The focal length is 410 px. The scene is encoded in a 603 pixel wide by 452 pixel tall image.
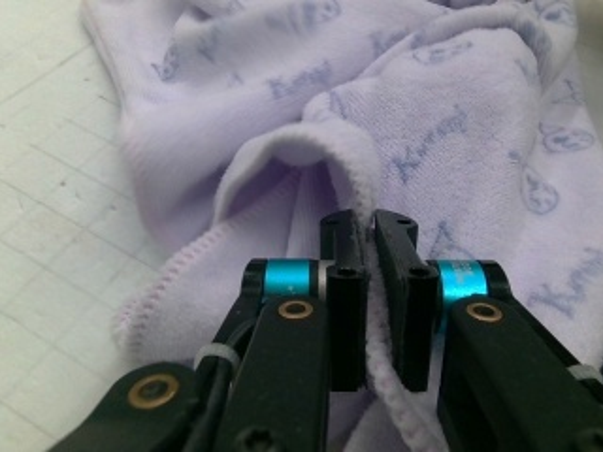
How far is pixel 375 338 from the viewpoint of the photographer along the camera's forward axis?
90mm

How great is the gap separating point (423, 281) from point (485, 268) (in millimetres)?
17

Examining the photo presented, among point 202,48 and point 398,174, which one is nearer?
point 398,174

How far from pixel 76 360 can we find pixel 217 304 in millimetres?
61

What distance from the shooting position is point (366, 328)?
0.301 ft

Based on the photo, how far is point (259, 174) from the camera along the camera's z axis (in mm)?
131

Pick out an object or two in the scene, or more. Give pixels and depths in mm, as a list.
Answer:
- towel [453,123]: 136 mm

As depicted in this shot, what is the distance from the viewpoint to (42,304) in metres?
0.148

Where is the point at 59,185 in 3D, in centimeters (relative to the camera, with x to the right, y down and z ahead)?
(-10.0, -1.7, 17.4)

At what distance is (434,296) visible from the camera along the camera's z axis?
3.04 inches

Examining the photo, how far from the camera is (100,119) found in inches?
7.63

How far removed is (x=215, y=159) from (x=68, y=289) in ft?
0.231

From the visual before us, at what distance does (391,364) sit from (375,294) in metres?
0.017

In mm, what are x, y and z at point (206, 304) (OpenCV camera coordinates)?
(-26, 21, 113)

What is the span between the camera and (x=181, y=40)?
19.8 centimetres

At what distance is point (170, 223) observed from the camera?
0.160m

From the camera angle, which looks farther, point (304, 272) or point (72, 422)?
point (72, 422)

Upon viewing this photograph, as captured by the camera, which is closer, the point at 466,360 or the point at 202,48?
the point at 466,360
